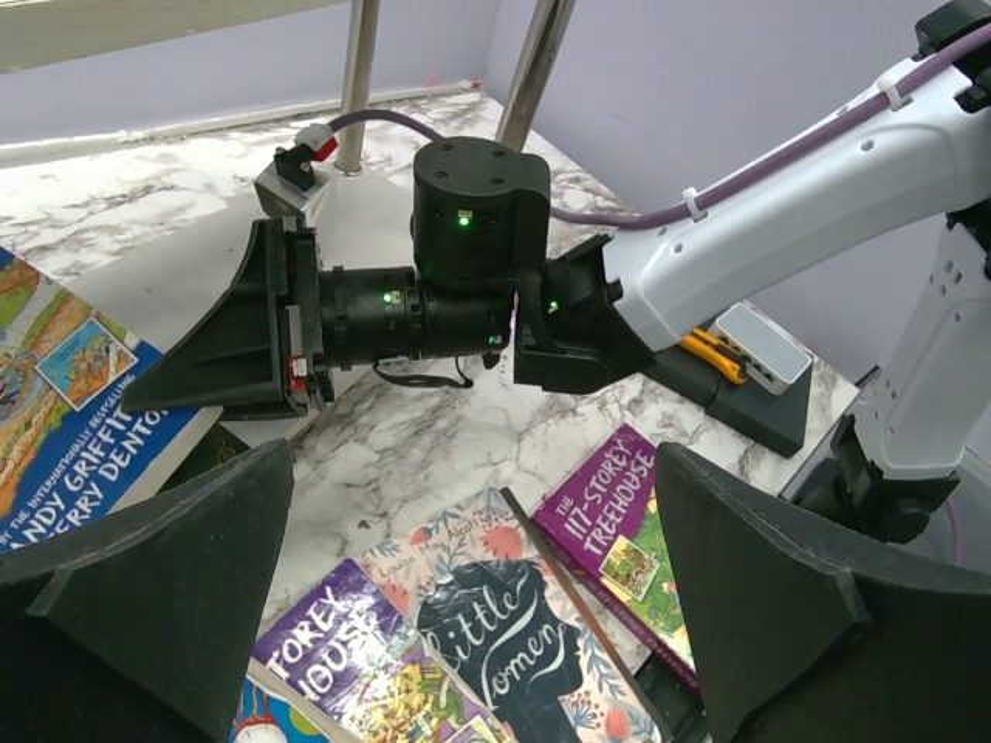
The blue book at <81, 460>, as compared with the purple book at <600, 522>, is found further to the left in the image.
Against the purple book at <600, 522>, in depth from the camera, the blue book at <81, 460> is closer.
